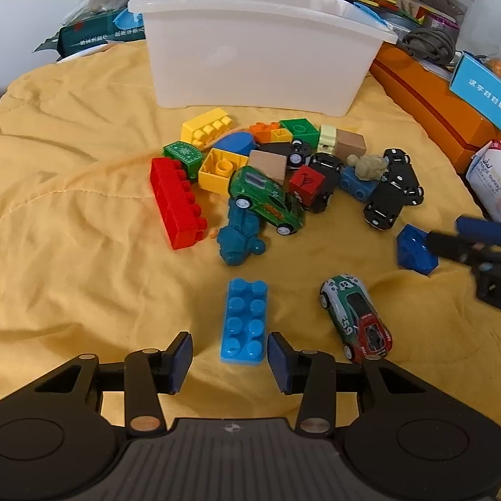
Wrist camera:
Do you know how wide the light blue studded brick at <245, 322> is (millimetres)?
23 millimetres.
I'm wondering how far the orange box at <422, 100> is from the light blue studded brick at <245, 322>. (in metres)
0.418 metres.
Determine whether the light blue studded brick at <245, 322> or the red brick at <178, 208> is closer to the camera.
The light blue studded brick.
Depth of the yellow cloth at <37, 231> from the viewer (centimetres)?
19.4 centimetres.
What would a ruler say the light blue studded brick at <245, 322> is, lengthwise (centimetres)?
4.8 centimetres.
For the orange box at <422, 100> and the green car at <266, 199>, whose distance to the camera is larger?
The orange box.
